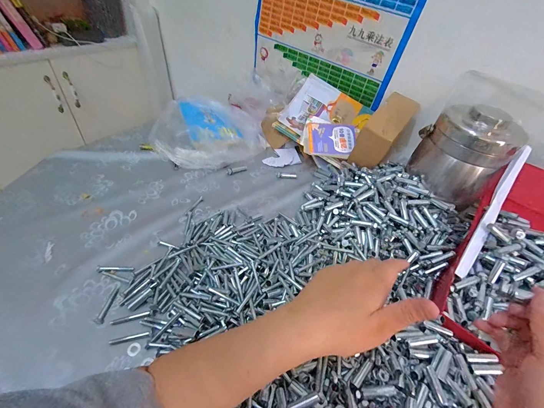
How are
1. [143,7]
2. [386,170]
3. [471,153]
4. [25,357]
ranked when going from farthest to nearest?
1. [143,7]
2. [386,170]
3. [471,153]
4. [25,357]

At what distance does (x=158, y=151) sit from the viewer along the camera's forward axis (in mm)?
647

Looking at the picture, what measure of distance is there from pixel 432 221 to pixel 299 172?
1.033ft

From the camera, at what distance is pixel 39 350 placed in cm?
34.1

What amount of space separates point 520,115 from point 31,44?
5.749 feet

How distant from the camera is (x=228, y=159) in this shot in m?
0.65

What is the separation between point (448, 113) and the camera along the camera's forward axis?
523 mm

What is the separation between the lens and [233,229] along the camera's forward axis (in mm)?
500

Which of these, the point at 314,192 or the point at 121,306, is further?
the point at 314,192

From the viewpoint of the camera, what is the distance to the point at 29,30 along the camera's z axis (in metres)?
1.06

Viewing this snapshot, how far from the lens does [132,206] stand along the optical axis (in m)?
0.53

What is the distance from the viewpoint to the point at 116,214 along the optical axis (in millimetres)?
510

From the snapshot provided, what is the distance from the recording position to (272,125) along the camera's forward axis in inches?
28.18

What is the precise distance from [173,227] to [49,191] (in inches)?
11.34

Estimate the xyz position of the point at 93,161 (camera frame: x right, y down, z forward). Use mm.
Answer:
(-414, -97, 601)

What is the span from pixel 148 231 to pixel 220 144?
12.19 inches

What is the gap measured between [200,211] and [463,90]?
0.68 meters

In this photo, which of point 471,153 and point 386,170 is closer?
point 471,153

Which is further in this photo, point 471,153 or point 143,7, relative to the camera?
point 143,7

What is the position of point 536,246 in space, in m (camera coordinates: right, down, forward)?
(0.450, 0.073, 0.443)

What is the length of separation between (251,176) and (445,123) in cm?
42.6

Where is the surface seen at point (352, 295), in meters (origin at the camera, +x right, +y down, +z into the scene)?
(0.070, 0.080, 0.227)

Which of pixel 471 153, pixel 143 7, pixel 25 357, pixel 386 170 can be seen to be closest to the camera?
pixel 25 357
